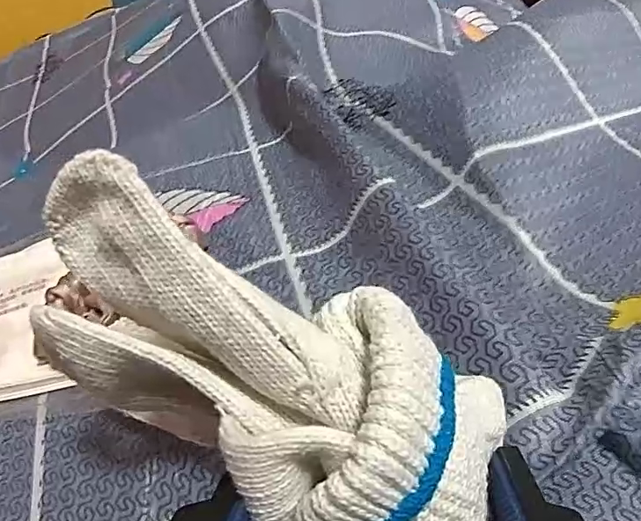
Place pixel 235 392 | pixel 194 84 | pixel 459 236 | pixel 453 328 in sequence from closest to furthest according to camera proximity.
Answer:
pixel 235 392
pixel 453 328
pixel 459 236
pixel 194 84

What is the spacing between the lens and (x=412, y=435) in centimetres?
9.1

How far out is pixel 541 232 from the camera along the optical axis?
191mm

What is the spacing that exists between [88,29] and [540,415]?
710mm

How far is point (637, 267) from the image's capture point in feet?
0.56

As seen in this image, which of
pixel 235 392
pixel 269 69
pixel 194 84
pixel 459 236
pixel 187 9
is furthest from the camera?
pixel 187 9

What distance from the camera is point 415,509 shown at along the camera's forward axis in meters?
0.09

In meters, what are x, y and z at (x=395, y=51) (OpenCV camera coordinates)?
(0.050, -0.148, 0.360)

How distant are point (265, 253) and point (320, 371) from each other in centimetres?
12.1

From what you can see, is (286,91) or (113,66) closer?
(286,91)

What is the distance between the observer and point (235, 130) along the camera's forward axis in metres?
0.32

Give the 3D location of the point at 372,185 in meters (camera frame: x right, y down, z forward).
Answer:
(0.020, -0.030, 0.214)

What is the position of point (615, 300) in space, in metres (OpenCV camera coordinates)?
(0.095, 0.011, 0.157)

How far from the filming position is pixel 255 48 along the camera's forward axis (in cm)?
37.1

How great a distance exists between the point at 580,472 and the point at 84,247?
0.406ft

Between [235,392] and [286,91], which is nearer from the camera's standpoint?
[235,392]

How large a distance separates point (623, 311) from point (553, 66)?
17.3 centimetres

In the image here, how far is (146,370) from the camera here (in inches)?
3.99

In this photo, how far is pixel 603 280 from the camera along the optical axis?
6.62 inches

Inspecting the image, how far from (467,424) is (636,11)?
35.2 centimetres

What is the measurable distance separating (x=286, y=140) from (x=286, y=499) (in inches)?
8.74

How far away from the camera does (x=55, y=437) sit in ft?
0.52

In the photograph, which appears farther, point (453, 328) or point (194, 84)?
point (194, 84)
